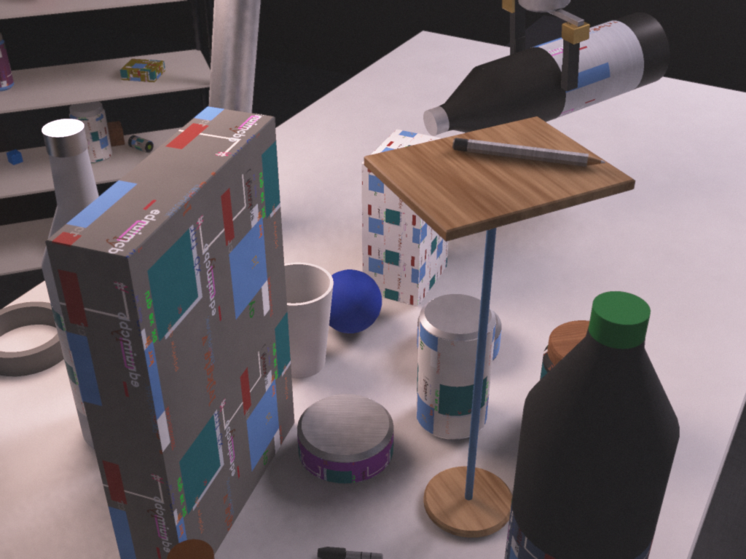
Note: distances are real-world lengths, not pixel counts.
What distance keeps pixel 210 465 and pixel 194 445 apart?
0.127 feet

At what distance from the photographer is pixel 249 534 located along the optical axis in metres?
0.754

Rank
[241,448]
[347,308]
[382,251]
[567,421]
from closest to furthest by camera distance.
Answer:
[567,421] < [241,448] < [347,308] < [382,251]

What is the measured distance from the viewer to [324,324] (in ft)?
2.908

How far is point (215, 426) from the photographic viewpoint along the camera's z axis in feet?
2.264

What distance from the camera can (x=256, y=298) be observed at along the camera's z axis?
0.719 m

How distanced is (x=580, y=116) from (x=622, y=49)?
1.102ft

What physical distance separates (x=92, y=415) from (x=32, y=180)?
1.827 meters

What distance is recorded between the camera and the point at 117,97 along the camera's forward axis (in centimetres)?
218.5

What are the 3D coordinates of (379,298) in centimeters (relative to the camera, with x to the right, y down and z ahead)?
(0.7, 1.9, 95.3)

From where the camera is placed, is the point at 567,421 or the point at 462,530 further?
the point at 462,530

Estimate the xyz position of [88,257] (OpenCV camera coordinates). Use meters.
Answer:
(-0.166, -0.013, 0.539)

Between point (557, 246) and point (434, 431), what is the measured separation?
367 millimetres

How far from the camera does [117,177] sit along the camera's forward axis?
2.304m

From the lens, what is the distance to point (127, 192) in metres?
0.591

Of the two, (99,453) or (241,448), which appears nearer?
(99,453)

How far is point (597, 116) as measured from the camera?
1420 mm
